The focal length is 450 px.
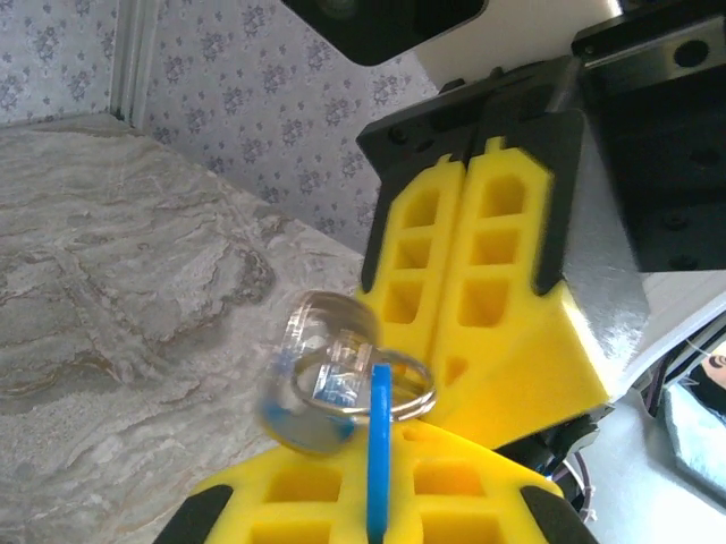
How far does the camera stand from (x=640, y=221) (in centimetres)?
11.9

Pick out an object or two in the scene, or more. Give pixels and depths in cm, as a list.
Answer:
- keys (378, 436): 5.8 cm

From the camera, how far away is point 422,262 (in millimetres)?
106

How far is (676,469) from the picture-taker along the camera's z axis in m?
0.61

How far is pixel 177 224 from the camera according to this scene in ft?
1.92

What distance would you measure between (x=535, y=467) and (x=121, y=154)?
0.69 m

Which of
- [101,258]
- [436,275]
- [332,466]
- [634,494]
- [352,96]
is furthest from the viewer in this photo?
[352,96]

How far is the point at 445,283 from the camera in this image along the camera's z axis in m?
0.09

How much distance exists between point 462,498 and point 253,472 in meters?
0.03

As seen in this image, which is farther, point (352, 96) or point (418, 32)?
point (352, 96)

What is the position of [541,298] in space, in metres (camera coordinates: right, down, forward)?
(0.031, 0.005, 0.079)

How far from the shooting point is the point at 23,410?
1.093ft

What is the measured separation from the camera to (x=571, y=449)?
406 mm

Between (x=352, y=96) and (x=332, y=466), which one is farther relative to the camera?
(x=352, y=96)

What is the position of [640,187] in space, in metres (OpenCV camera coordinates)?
(0.070, -0.022, 0.113)

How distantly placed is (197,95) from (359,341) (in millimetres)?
814

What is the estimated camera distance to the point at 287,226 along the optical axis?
27.28 inches

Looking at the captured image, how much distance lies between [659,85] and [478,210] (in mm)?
52
